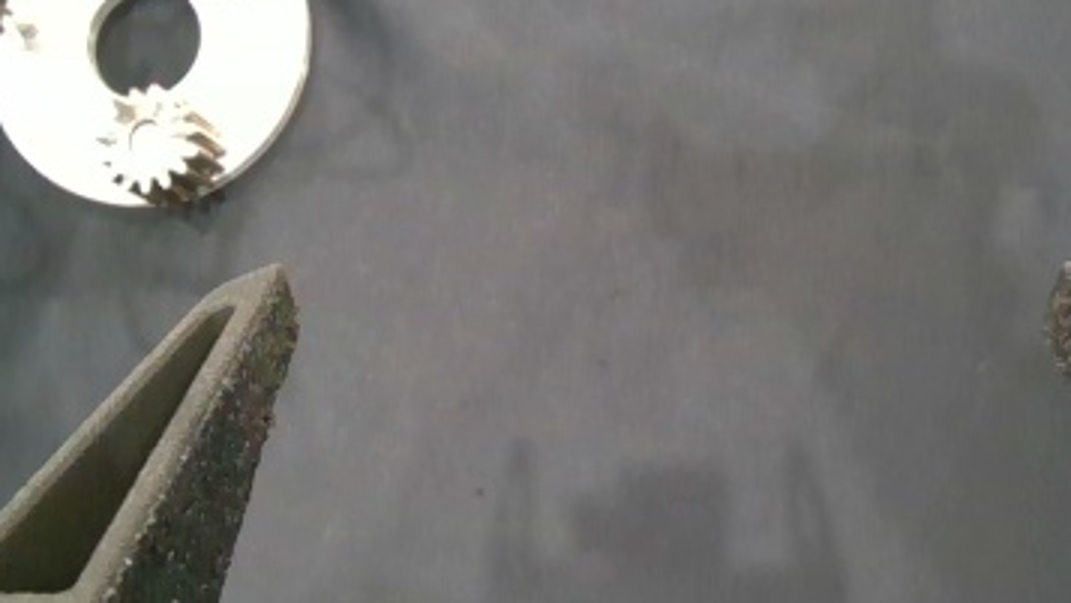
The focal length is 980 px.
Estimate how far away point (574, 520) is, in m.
0.375
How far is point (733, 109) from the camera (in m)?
0.385
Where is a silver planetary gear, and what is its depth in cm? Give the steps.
Pixel: (163, 142)
Opposite edges: (133, 190), (184, 105)
Size in pixels = sqrt((184 - 133)**2 + (190 - 105)**2) = 99 px
True size ~ 3.9 cm
Distance = focal length * true size / size in pixels = 980 * 3.9 / 99 = 38.6 cm
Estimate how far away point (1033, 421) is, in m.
0.365
